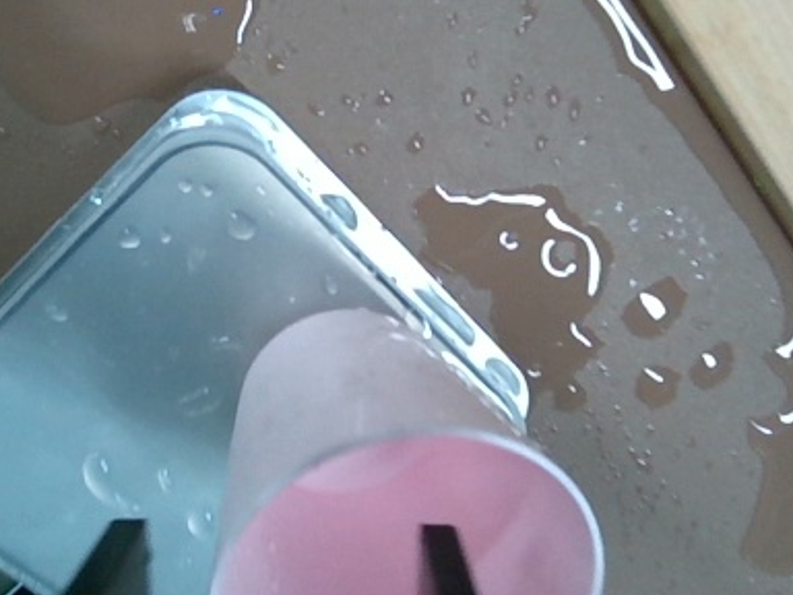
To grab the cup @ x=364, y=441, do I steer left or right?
Right

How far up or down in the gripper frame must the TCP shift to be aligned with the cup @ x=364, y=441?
Up 0.038 m

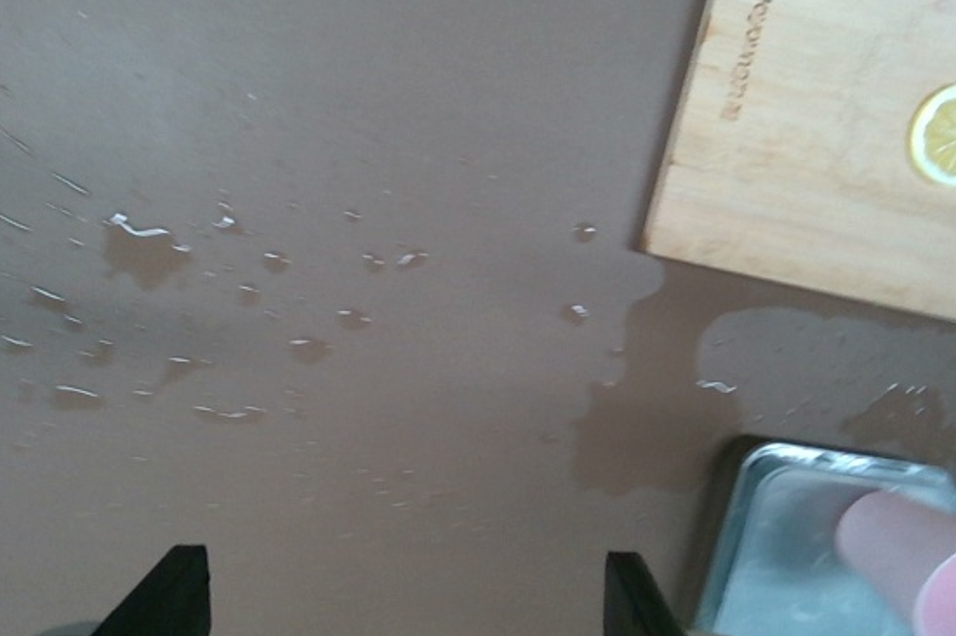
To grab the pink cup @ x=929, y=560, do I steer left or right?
Right

